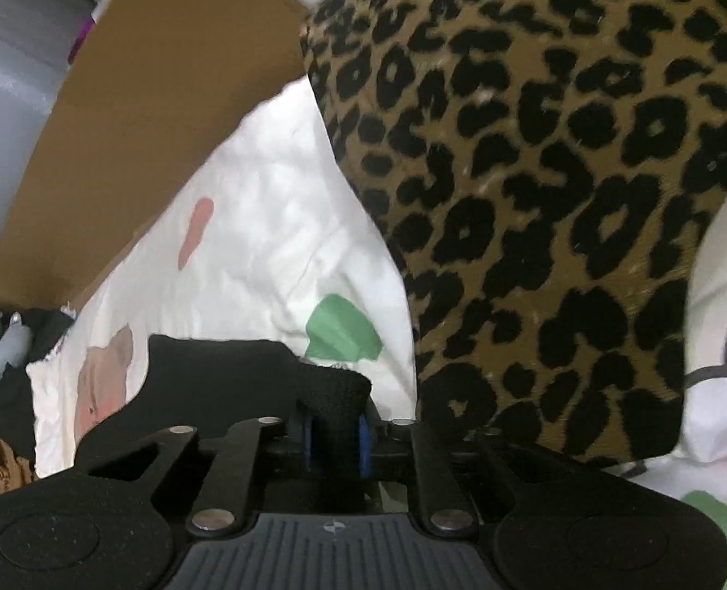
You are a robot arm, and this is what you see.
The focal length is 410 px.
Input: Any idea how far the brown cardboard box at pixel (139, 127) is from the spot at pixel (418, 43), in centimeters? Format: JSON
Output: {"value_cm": 38.9}
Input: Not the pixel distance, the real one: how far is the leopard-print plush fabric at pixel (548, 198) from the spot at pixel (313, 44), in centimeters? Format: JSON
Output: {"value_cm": 15.4}
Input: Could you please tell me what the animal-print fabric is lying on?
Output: A white printed fabric
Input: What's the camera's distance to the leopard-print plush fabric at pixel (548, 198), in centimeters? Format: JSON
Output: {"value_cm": 12.2}
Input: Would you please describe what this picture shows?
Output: A black gripper is over a black fabric item on a white cloth with coloured patches, with a leopard-print fabric on the right and a brown cardboard surface at the upper left.
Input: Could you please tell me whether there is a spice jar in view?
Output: No, there isn't.
